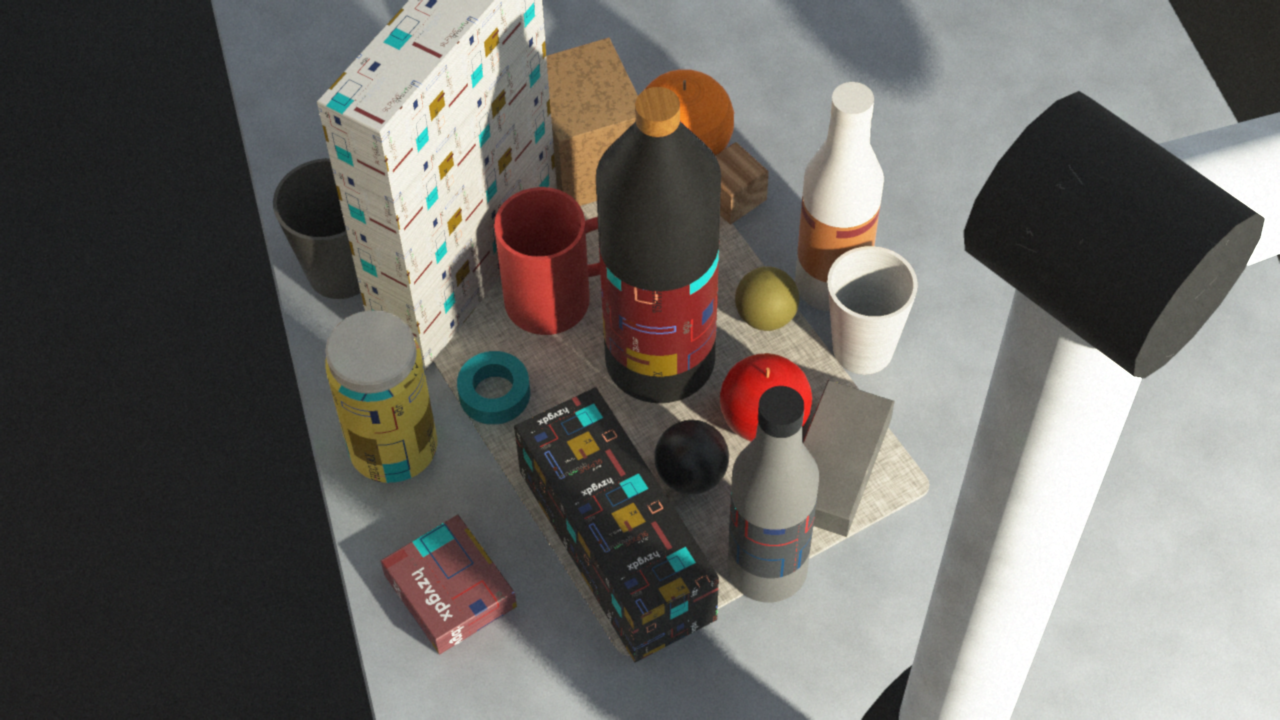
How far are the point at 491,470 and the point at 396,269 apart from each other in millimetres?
177

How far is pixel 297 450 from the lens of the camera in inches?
89.68

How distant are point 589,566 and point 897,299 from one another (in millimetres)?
328

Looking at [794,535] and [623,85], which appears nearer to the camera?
[794,535]

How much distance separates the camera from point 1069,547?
972mm

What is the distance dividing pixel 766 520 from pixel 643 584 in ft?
0.339

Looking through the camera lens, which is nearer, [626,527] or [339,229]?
[626,527]

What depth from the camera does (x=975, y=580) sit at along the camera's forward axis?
1.001 metres

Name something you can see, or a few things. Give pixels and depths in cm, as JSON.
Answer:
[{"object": "ball", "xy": [767, 298], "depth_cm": 157.9}, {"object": "block", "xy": [845, 450], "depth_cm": 152.5}]

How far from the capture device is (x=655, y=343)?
1.511m

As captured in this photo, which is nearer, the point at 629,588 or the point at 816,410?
the point at 629,588

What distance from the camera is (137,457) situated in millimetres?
2276

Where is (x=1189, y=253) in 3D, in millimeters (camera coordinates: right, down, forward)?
(205, -40, 753)

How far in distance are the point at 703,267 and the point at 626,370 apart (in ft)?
0.466

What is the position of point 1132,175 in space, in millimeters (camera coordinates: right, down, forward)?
(188, -70, 771)

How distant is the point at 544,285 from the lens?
5.121ft

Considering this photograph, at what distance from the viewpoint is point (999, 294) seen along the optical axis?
163.8cm

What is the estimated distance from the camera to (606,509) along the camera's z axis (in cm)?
145.2
